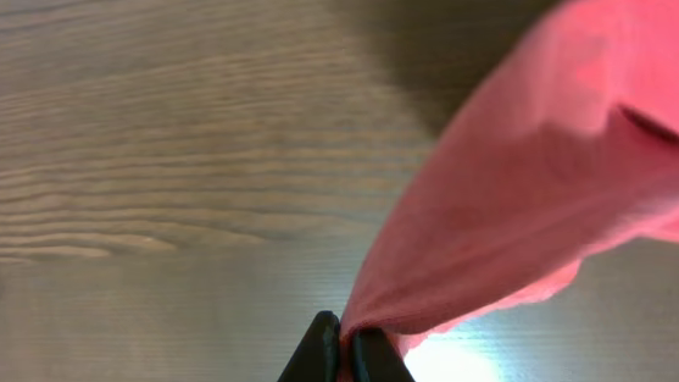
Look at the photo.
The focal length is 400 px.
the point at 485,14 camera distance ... 25.7 cm
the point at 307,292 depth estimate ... 29.4 cm
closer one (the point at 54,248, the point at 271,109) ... the point at 271,109
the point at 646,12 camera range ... 22.9 cm
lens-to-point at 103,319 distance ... 33.1 cm
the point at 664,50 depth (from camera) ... 22.7 cm
